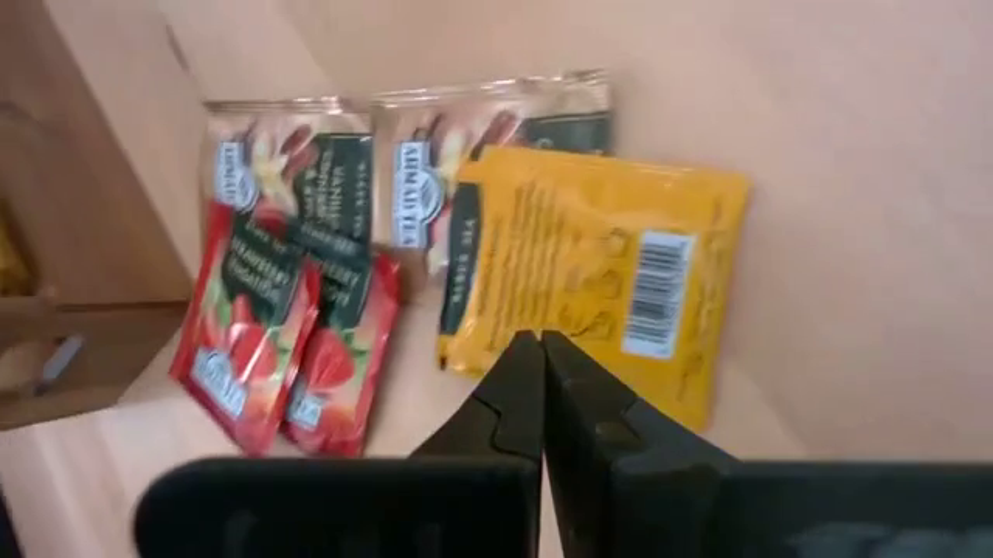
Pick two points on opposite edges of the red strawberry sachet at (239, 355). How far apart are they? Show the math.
Actual span ≈ 7.2 cm
Opposite edges: (222, 427), (270, 235)
Span in pixels = √((270 − 222)² + (427 − 235)²) = 198 px
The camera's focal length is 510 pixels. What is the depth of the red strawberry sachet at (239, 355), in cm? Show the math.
Depth = focal length × actual span ÷ span in pixels = 510 × 7.2 ÷ 198 = 18.5 cm
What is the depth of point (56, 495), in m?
0.24
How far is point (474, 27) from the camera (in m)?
0.15
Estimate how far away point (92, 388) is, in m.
0.21
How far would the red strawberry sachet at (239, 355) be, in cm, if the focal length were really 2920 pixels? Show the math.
Depth = focal length × actual span ÷ span in pixels = 2920 × 7.2 ÷ 198 = 106.2 cm
